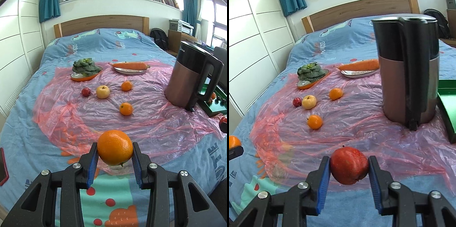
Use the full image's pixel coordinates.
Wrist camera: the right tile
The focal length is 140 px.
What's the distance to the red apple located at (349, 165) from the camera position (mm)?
106 mm
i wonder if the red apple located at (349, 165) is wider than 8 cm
nope
